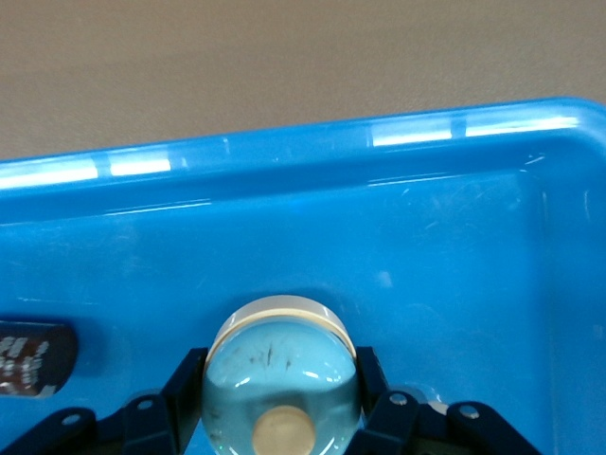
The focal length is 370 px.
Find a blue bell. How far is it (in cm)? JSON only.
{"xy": [281, 373], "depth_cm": 12.2}
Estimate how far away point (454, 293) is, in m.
0.17
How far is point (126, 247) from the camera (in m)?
0.17
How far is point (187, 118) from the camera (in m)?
0.17
